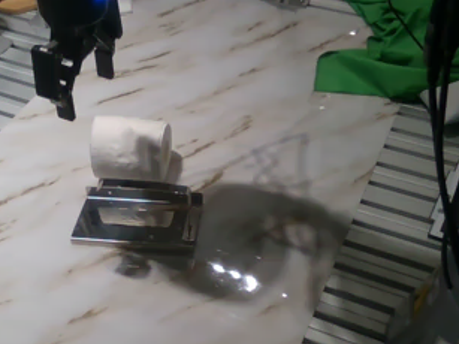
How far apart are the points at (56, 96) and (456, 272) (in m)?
0.462
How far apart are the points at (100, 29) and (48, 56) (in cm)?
8.8
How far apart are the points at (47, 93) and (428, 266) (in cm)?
45.6
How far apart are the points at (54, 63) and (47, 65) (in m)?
0.009
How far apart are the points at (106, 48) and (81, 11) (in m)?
0.116
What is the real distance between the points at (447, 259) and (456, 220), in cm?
4.2
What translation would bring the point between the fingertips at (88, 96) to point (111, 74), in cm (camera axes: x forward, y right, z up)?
1.8, 2.6, 3.2
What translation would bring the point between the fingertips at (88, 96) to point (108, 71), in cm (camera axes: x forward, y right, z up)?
1.7, 2.2, 3.5
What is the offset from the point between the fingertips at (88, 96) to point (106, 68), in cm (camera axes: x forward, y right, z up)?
1.4, 2.0, 3.8
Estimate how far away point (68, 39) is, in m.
0.745
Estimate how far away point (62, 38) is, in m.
0.742
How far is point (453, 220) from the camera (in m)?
0.716
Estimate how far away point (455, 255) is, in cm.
69.9
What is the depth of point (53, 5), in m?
0.717
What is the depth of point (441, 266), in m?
0.712
